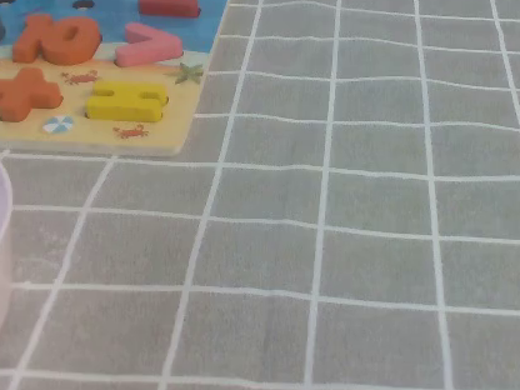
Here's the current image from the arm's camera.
1. In which direction, left or right, would the pink block located at 150,45 travel across the frame if it were taken away from the middle?
left
2. If an object sitting exactly at the photo's centre swapped places with the pink block located at 150,45, which way would the pink block located at 150,45 move, right or left?
right
